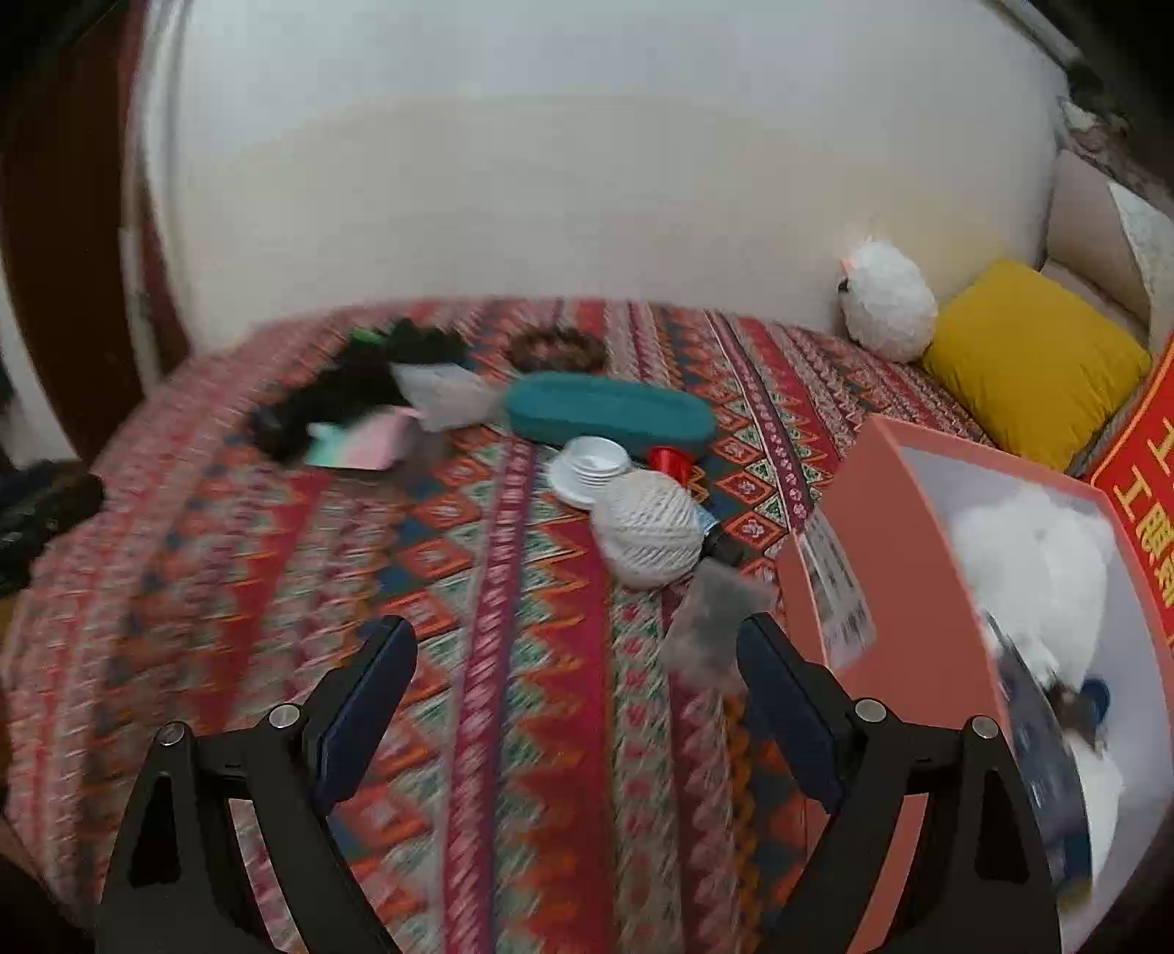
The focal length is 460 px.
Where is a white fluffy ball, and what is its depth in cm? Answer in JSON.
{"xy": [646, 525], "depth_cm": 23.2}
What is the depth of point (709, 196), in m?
0.50
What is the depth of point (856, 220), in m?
0.49
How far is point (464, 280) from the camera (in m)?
0.60
